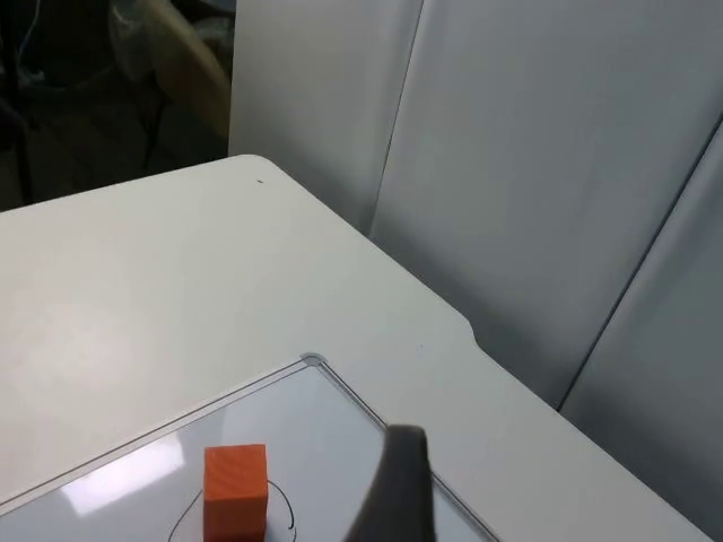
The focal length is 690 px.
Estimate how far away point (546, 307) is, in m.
0.883
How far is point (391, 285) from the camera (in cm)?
95.9
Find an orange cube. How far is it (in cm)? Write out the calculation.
Position in the image: (234, 473)
Endpoints: (203, 492), (267, 492)
Size in the image = 267 - 203 = 64 px
Physical size: about 4.8 cm
Distance from the camera = focal length * physical size / size in the image = 690 * 4.8 / 64 = 51.8 cm
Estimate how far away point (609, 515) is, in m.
0.727
